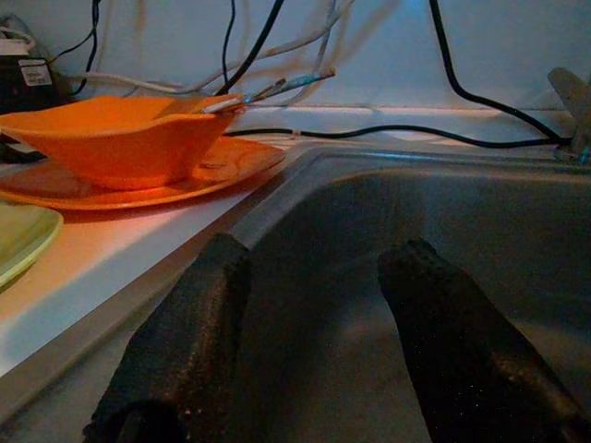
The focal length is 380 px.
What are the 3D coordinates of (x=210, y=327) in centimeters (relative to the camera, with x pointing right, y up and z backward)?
(-1.5, -2.0, -6.5)

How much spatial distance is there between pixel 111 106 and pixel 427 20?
0.333m

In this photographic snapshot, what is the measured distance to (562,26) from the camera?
1.090 feet

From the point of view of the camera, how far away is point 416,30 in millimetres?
379

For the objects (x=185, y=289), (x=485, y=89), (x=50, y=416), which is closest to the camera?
(x=185, y=289)

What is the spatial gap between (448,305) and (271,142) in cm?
36.7

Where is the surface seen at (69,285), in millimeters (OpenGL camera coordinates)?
(-108, -33, -176)

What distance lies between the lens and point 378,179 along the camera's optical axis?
337 mm

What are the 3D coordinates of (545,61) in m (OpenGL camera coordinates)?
(0.239, 0.149, -0.346)

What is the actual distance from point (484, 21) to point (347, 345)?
335 mm

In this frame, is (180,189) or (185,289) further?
(180,189)

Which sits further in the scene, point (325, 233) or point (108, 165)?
point (325, 233)

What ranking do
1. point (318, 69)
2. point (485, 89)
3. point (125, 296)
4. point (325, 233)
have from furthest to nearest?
point (318, 69), point (485, 89), point (325, 233), point (125, 296)

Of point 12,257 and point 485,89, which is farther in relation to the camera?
point 485,89

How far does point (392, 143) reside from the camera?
15.86 inches

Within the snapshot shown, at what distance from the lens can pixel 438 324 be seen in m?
0.075

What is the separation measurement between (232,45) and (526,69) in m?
0.320

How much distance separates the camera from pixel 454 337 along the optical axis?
6.9 cm

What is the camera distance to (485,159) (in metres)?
0.336

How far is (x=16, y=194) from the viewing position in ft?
0.843

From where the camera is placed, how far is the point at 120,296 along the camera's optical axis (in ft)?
0.527

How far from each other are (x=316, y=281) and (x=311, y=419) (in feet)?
0.351

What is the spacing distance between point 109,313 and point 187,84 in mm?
407
